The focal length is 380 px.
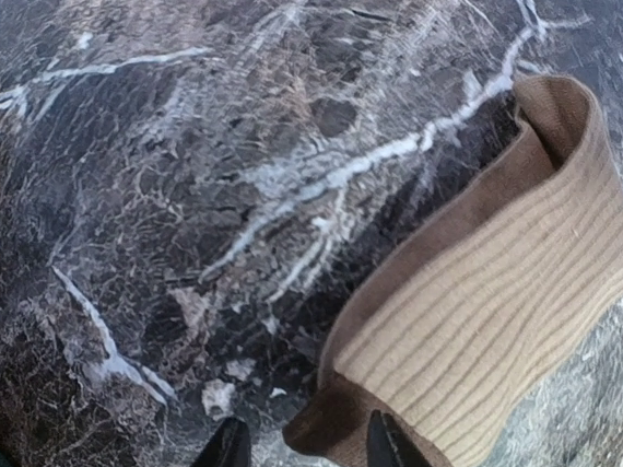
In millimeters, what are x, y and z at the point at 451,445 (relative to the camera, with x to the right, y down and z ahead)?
(47, 71, 106)

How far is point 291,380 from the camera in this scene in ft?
0.42

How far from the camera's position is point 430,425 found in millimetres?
104

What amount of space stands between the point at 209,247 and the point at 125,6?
0.12 metres

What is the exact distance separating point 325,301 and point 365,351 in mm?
31

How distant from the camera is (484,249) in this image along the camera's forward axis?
0.11m

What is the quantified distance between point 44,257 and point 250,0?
136 millimetres

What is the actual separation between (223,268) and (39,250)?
0.265 ft

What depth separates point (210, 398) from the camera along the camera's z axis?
0.13 m

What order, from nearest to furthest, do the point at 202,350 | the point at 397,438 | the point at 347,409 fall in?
the point at 397,438 < the point at 347,409 < the point at 202,350

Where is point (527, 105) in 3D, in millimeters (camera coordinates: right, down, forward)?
(87, -51, 127)

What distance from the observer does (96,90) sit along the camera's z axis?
130 mm

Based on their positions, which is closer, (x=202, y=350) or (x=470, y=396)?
(x=470, y=396)

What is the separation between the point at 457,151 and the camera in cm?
13.4

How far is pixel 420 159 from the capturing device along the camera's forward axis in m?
0.13

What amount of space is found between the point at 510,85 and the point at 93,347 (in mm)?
201

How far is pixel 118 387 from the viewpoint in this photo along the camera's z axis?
0.12 metres

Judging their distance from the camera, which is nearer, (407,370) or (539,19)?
(407,370)

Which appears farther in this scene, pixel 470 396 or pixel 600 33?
pixel 600 33

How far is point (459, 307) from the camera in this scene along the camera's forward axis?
106 millimetres

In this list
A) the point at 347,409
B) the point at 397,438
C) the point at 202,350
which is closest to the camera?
the point at 397,438

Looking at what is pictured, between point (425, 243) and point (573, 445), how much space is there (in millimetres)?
134

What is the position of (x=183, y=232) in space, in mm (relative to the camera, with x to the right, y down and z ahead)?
(-46, 0, 129)
